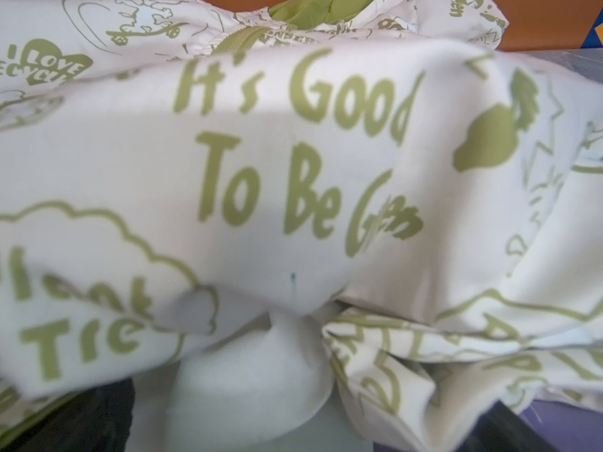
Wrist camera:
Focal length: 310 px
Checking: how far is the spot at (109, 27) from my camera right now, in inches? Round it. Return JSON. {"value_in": 7}
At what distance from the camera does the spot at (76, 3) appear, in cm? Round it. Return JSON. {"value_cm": 16}
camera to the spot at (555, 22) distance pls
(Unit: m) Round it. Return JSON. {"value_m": 0.37}
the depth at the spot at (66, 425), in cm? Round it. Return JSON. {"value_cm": 7}
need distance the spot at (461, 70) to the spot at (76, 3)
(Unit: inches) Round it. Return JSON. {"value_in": 8}
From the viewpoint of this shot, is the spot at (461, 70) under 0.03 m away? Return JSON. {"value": false}
